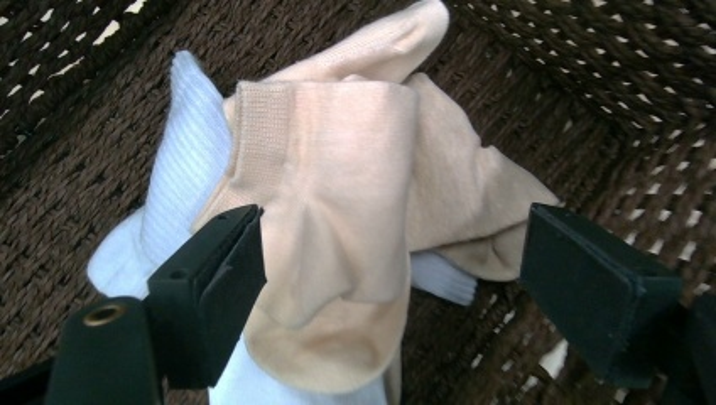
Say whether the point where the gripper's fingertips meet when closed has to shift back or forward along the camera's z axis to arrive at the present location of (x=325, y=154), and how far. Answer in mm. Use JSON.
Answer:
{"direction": "forward", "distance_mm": 23}

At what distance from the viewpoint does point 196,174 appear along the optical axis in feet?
0.502

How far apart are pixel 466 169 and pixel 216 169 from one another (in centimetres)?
11.0

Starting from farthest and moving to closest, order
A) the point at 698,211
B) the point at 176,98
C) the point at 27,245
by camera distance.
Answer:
the point at 27,245 > the point at 176,98 > the point at 698,211

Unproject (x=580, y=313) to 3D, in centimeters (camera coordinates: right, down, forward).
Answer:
(4.6, 2.3, 7.5)

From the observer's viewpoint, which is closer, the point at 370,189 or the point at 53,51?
the point at 370,189

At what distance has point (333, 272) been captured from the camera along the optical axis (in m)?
0.133

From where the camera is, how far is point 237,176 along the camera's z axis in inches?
5.60

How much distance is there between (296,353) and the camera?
0.153 metres

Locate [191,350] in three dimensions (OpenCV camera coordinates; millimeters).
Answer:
(-30, 27, 66)

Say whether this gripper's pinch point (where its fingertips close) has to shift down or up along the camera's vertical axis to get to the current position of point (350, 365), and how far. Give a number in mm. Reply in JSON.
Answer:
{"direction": "down", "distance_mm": 60}

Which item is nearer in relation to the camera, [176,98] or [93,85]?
[176,98]

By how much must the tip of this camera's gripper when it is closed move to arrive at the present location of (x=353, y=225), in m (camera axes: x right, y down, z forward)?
(-0.011, 0.001, 0.022)

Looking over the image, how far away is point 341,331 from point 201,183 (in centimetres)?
8.9

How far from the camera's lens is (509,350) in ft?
0.531

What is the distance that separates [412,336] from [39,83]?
0.727ft

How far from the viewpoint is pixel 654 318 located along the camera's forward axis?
63 millimetres

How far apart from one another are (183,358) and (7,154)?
7.65 inches

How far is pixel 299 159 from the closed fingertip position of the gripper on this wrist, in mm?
51

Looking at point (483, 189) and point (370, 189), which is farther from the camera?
point (483, 189)

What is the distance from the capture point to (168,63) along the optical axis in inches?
7.58

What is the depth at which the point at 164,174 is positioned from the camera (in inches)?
6.07

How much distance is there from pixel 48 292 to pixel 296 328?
0.422 feet

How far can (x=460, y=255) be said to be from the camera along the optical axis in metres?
0.176

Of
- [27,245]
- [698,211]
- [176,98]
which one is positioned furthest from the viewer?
[27,245]

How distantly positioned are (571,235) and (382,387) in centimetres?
12.4

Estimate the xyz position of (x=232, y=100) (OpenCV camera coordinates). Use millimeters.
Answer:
(-47, -38, 136)
